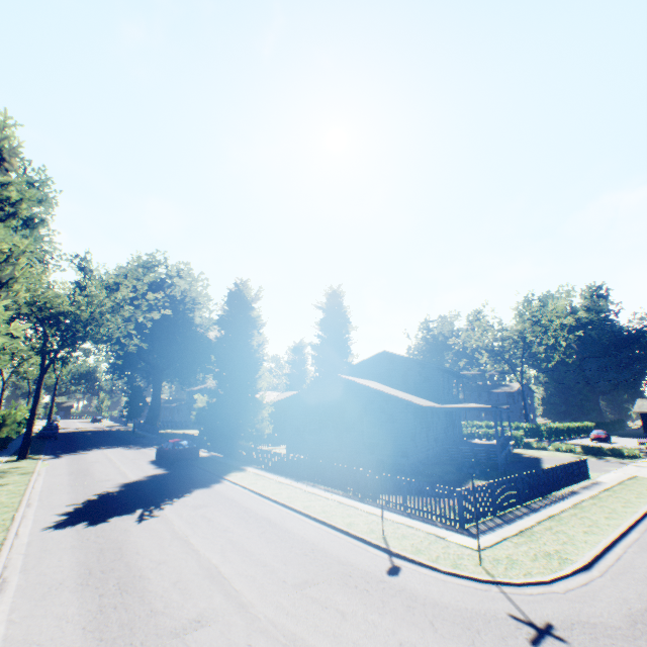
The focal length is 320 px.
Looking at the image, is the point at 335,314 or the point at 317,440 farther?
the point at 335,314

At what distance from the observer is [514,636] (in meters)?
5.98

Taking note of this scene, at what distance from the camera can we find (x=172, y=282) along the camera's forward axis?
5659cm

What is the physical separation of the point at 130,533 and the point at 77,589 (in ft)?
11.5

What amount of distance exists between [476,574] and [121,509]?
13.2 m

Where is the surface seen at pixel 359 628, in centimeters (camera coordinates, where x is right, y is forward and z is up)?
(68, 616, -580)

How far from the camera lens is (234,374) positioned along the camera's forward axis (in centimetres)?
2802

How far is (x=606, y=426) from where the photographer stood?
69.2m

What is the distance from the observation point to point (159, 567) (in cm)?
841

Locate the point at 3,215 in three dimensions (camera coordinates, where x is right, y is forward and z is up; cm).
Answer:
(-1324, 1338, 445)

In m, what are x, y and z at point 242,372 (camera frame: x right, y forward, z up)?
(-7.21, 28.66, -4.34)

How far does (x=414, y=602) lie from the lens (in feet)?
23.0

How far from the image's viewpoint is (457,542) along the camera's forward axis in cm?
1005

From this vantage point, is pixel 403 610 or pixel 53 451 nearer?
pixel 403 610

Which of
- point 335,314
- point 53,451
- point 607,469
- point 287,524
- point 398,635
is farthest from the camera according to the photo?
point 335,314

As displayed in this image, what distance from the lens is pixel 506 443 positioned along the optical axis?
2991 centimetres

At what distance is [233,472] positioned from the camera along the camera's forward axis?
67.4ft

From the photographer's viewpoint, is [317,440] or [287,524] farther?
[317,440]

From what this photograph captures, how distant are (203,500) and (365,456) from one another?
11.9 m

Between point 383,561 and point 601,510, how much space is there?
36.5ft

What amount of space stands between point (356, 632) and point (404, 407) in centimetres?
1680

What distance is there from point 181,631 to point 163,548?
4212 mm

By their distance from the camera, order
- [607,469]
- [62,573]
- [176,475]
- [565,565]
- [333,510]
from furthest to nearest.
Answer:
1. [607,469]
2. [176,475]
3. [333,510]
4. [565,565]
5. [62,573]
